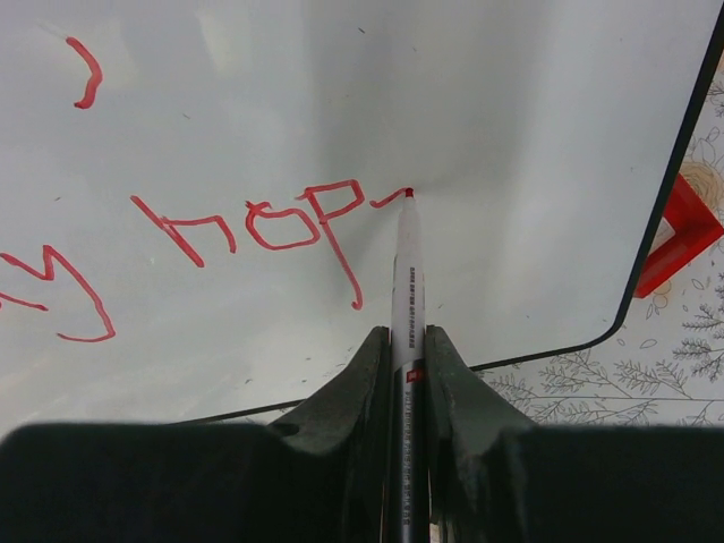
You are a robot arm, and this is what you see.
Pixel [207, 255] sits 209 millimeters from the camera.
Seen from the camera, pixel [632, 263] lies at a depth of 236 millimeters.
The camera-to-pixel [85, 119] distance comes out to 160 millimeters.
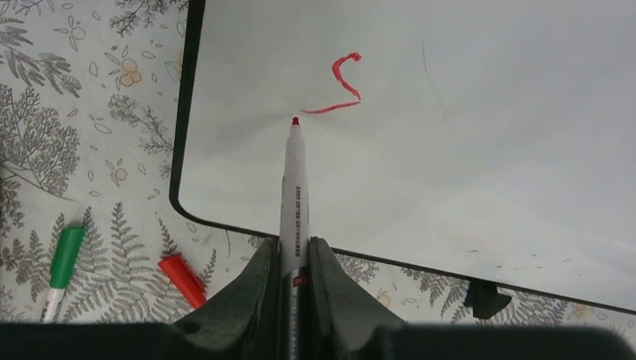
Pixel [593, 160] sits 215 millimeters from the camera.
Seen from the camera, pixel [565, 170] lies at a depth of 221 millimeters.
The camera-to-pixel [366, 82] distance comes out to 181 millimeters.
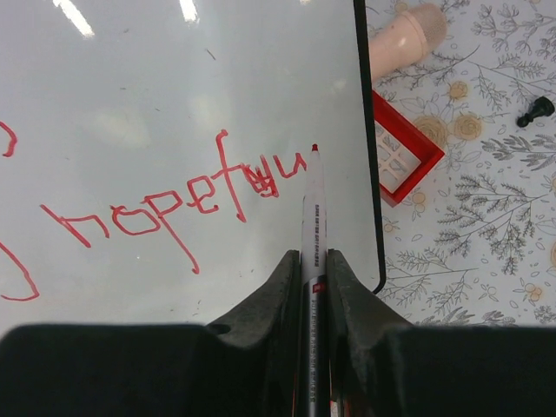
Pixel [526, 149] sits 351 millimeters from the camera.
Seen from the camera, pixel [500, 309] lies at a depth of 338 millimeters.
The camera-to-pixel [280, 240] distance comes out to 275 millimeters.
